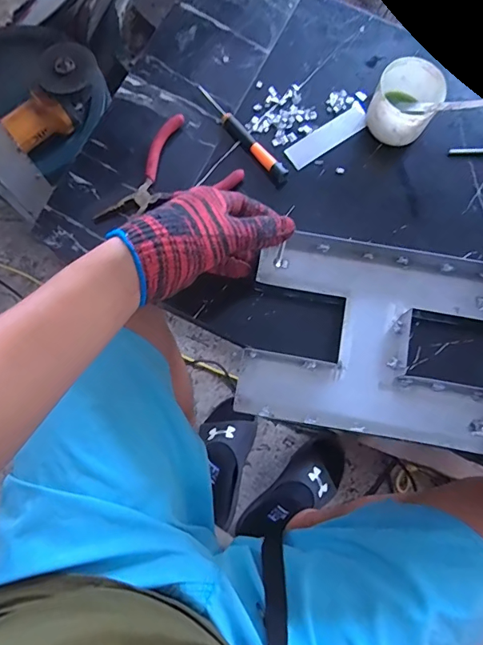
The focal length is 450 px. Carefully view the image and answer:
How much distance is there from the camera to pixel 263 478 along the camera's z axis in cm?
97.4

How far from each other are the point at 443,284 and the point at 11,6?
45.3 centimetres

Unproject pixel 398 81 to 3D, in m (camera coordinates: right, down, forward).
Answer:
(0.166, -0.255, 0.475)

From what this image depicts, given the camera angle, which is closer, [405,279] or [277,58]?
[405,279]

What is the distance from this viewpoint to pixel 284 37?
1.692ft

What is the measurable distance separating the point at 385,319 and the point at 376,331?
0.015 metres

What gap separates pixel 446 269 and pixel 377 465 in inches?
25.58

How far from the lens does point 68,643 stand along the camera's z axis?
11.72 inches

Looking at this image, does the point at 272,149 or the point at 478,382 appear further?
the point at 272,149

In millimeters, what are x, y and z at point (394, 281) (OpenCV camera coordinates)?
(155, -42, 454)

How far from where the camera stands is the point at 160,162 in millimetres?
478

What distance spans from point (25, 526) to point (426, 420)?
0.410 metres

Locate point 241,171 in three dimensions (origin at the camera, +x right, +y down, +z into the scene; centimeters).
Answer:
(0.0, -15.7, 46.9)

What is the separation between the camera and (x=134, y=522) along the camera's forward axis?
460 millimetres

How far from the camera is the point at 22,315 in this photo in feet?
0.994

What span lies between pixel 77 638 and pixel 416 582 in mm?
321

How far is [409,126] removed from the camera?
0.449 metres

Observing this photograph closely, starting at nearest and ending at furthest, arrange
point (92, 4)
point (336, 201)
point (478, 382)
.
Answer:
point (478, 382) → point (336, 201) → point (92, 4)

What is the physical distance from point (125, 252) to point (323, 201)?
0.239m

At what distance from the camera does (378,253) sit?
0.459 m

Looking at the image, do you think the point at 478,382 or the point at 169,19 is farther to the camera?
the point at 169,19

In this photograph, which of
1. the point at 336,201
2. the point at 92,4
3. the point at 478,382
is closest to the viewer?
the point at 478,382

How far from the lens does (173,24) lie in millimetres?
512
